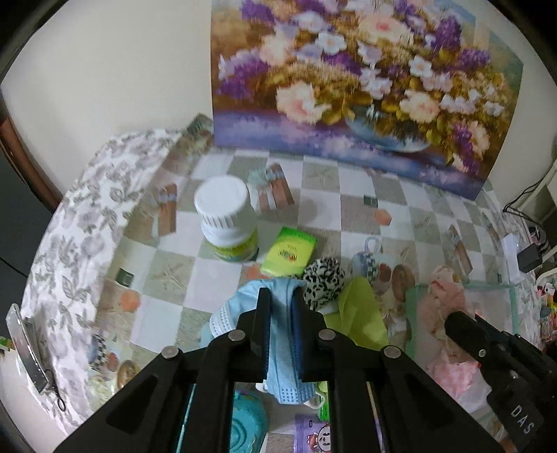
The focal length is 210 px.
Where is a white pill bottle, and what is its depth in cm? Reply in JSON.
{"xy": [221, 200], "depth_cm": 18.1}
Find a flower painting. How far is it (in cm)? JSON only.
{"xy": [409, 89], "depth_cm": 22.9}
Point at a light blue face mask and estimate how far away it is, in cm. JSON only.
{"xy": [283, 384], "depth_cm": 10.5}
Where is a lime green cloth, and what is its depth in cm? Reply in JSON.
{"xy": [354, 301], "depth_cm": 22.5}
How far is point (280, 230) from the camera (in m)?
0.29
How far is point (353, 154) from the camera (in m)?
0.34
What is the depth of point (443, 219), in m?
0.30
